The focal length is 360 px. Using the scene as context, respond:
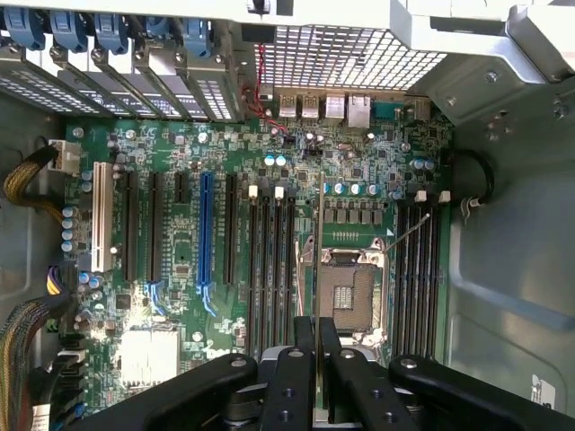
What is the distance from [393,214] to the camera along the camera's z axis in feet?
0.985

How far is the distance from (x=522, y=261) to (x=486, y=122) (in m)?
0.094

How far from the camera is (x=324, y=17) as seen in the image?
14.4 centimetres

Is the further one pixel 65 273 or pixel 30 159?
pixel 65 273

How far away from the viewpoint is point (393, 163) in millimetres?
300

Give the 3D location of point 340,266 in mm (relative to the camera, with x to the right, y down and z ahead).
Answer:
(45, 39, 296)

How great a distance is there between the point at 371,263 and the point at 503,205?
0.107 meters

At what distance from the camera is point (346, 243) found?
0.299 meters

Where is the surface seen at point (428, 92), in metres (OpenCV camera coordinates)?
(0.100, -0.090, 0.249)

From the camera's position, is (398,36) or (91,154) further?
(91,154)

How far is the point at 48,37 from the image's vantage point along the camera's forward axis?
0.576 feet

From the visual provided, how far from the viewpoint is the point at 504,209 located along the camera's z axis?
23.6 centimetres

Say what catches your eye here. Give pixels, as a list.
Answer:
- ram [321,243]

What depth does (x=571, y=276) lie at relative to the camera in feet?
0.574

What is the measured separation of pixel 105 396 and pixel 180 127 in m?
0.231

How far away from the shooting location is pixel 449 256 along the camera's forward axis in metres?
0.303

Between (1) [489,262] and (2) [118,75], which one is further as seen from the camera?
(1) [489,262]

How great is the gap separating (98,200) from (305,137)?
17.0 cm
